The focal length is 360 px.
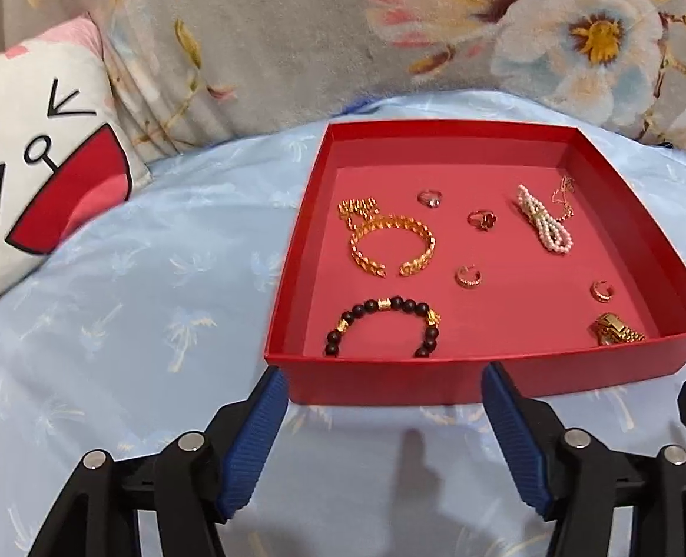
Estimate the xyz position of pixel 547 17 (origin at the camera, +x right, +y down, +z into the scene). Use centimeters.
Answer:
(20.7, -27.8, 26.2)

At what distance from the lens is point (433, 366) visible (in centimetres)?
14.1

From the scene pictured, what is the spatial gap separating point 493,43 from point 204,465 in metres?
0.423

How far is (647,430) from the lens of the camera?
13.1 cm

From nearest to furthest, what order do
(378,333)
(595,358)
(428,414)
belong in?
(595,358)
(428,414)
(378,333)

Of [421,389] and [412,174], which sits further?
[412,174]

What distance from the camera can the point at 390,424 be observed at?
0.548ft

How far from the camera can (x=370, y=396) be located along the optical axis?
166 millimetres

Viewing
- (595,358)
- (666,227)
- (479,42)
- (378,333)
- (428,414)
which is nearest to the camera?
(595,358)

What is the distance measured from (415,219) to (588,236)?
144 mm

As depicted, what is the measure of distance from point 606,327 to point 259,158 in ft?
1.192

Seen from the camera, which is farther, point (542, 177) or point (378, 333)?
point (542, 177)

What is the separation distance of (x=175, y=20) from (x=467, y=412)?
1.610 feet

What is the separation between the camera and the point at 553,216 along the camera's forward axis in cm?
26.1

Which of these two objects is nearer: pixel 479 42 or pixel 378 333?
pixel 378 333

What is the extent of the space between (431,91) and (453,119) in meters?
0.103

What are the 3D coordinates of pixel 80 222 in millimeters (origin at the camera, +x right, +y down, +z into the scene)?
(-310, -63, 340)

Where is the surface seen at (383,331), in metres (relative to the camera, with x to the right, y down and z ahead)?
(0.023, 0.031, 0.208)

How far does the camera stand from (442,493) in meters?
0.136

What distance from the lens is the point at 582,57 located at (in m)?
0.280

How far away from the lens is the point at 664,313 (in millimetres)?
167

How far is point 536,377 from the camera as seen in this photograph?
0.479 feet

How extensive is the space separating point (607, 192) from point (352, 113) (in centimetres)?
29.7
